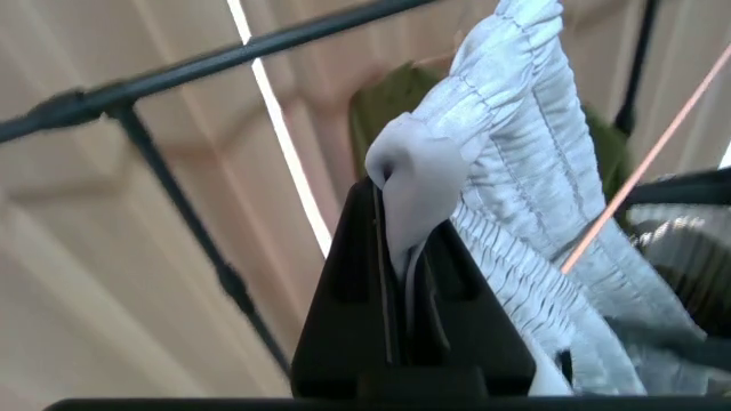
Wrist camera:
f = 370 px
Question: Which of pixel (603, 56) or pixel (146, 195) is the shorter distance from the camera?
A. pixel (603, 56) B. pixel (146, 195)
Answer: B

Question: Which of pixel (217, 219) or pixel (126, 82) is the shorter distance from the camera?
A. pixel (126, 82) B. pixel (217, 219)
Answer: A

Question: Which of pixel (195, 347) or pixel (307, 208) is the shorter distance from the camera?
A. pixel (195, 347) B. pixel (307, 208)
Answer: B

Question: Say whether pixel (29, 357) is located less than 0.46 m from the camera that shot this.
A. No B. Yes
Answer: A

